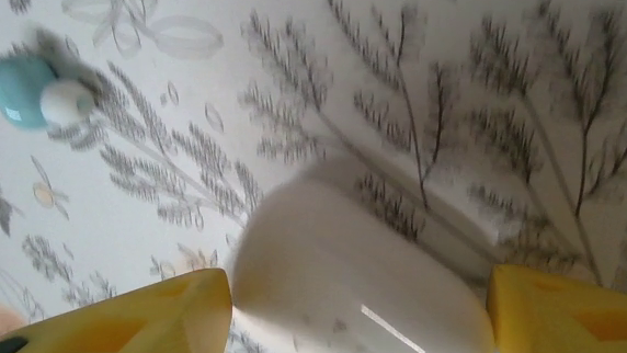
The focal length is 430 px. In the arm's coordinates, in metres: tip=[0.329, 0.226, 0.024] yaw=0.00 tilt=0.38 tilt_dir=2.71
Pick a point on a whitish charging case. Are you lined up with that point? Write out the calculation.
Whitish charging case: pixel (351, 289)
Spot straight below the gripper: (359, 286)
Error right in the picture ~ 0.000 m
Error up in the picture ~ 0.002 m
Picture right, in the arm's axes = (cos(yaw), sin(yaw)) = (cos(0.00), sin(0.00)) = (1.000, 0.000)
Picture up, in the arm's axes = (-sin(yaw), cos(yaw)) = (0.000, 1.000)
Move = error right * picture right + error up * picture up = 0.000 * (1.000, 0.000) + 0.002 * (0.000, 1.000) = (0.000, 0.002) m
New position = tip + move = (0.329, 0.226) + (0.000, 0.002) = (0.329, 0.228) m
Length of the move = sqrt(0.000**2 + 0.002**2) = 0.002 m
Lined up (within 0.02 m)? 0.002 < 0.02, so yes
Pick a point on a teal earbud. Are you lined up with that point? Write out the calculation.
Teal earbud: pixel (33, 93)
Spot straight below the gripper: (359, 286)
Error right in the picture ~ -0.090 m
Error up in the picture ~ 0.038 m
Picture right, in the arm's axes = (cos(yaw), sin(yaw)) = (cos(0.00), sin(0.00)) = (1.000, 0.000)
Picture up, in the arm's axes = (-sin(yaw), cos(yaw)) = (0.000, 1.000)
Move = error right * picture right + error up * picture up = -0.090 * (1.000, 0.000) + 0.038 * (0.000, 1.000) = (-0.090, 0.038) m
New position = tip + move = (0.329, 0.226) + (-0.090, 0.038) = (0.239, 0.264) m
Length of the move = sqrt((-0.090)**2 + 0.038**2) = 0.098 m
Lined up (within 0.02 m)? 0.098 >= 0.02, so no
